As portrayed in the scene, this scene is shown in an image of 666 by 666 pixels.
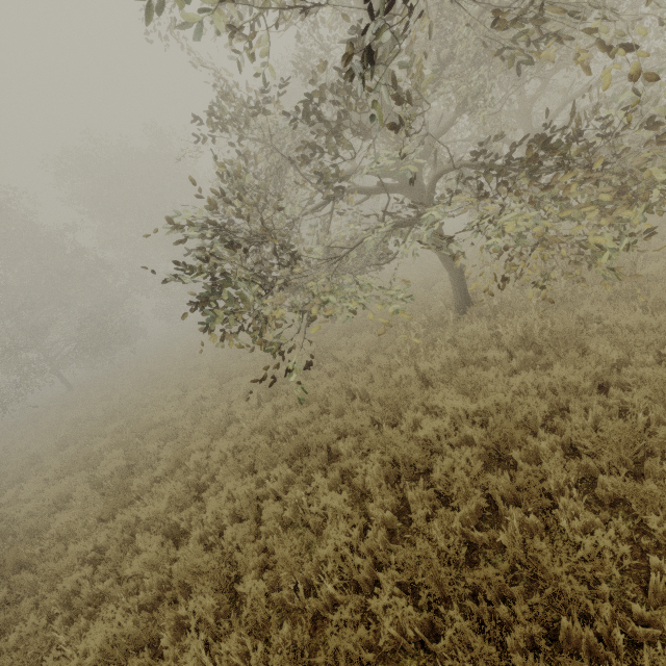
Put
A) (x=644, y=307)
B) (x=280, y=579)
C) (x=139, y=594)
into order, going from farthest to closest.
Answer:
(x=644, y=307) → (x=139, y=594) → (x=280, y=579)

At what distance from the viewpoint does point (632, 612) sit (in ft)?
9.73

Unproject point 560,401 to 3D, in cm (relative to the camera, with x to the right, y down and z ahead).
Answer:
(345, 103, 505)

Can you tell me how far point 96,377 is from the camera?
2842 cm

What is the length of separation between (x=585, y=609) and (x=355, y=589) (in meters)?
2.40

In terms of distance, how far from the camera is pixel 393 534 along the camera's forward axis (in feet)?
15.0

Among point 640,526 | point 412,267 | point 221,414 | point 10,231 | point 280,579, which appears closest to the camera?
point 640,526

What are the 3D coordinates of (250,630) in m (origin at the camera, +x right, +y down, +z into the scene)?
(-1.04, 3.72, 4.17)

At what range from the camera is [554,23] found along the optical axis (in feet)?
22.6

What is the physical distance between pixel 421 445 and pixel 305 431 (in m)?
2.70

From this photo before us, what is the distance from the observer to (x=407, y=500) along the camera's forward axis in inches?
197

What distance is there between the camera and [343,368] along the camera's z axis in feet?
31.0

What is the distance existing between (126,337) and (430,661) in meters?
28.8

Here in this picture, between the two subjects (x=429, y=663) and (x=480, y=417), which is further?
(x=480, y=417)

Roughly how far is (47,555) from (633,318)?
12177mm

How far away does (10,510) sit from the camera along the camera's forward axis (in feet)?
30.5

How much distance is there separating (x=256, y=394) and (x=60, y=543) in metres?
5.50

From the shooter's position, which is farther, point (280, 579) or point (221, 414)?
point (221, 414)

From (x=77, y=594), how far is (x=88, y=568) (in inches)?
21.7

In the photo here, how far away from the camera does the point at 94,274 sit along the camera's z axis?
2686 cm

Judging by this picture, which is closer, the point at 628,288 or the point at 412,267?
the point at 628,288

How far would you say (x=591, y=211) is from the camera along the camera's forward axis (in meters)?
4.57

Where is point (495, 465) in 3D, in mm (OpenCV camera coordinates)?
(2367, 1928, 4840)
